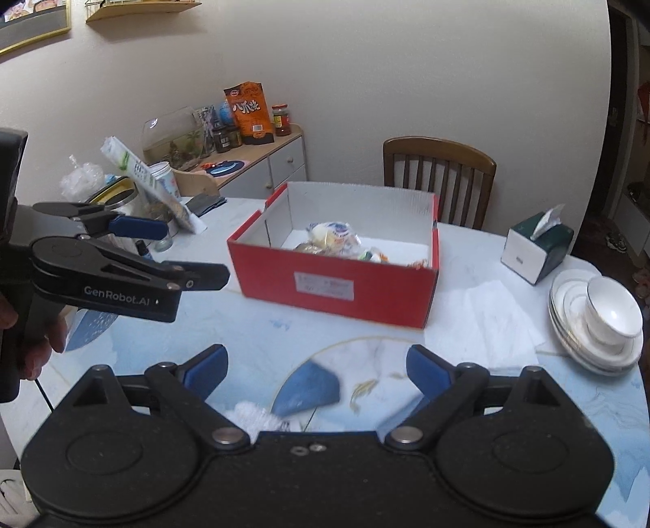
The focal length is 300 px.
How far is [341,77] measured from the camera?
1.001m

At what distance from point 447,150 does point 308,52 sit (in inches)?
26.39

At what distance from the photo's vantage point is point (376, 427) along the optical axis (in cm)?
29.9

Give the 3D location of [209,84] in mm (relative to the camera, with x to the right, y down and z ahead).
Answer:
(-466, -817, 1029)

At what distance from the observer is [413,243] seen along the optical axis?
21.38 inches

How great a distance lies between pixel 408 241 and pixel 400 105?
756 millimetres

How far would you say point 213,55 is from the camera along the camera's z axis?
99.0cm

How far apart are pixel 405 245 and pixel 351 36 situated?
91.1 cm

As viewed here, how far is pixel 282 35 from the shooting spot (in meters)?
0.939

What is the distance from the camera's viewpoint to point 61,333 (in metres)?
0.145

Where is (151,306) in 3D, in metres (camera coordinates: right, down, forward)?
(-0.085, 0.015, 0.136)

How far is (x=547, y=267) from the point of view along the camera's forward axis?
42.0 centimetres

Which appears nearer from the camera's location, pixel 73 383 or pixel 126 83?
pixel 73 383

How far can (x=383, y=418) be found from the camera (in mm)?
306

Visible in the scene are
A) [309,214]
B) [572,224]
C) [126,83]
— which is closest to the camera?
[309,214]

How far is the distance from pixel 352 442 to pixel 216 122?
1.331 m

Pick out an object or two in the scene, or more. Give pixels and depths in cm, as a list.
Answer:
- marbled table [284,329]: 42.0 cm

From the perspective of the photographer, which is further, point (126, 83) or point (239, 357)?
point (126, 83)
